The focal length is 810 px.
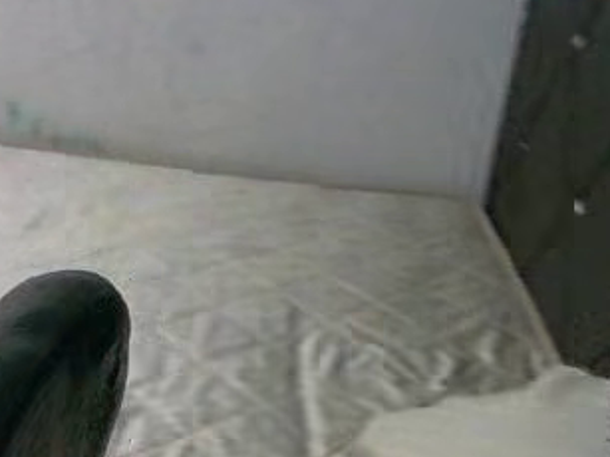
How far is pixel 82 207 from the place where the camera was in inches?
47.83

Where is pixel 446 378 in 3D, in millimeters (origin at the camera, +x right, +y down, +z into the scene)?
(161, 171, 906)

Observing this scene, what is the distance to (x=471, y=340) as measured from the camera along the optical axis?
3.242ft

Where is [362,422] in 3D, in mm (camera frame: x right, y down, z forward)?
(59, 199, 819)

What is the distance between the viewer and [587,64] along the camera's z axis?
1.014 m

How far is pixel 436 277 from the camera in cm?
113.1

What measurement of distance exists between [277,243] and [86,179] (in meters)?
0.354

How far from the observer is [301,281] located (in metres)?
1.082

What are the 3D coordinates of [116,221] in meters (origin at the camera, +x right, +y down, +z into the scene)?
(-0.274, -0.009, 1.185)

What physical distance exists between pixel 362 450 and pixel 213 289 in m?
0.435

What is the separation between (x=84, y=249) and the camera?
1.093 meters

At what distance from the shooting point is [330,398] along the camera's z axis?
851 mm

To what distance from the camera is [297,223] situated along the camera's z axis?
1.252 meters

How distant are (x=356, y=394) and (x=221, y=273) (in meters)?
0.295

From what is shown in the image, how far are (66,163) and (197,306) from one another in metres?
0.508

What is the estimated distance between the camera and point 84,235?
1.131 meters
